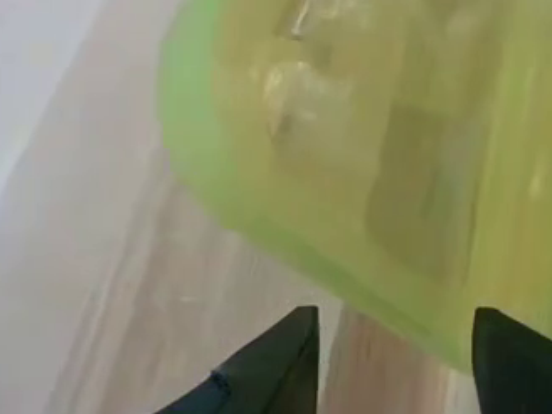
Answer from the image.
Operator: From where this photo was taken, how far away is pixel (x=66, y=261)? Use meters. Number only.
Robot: 0.211
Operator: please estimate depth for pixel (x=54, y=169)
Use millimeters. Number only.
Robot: 226
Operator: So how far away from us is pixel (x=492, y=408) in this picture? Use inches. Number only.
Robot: 3.4
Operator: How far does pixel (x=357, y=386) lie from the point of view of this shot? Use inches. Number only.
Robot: 7.4
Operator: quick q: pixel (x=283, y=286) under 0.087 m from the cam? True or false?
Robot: false
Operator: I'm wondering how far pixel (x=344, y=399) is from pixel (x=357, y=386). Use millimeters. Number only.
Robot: 7
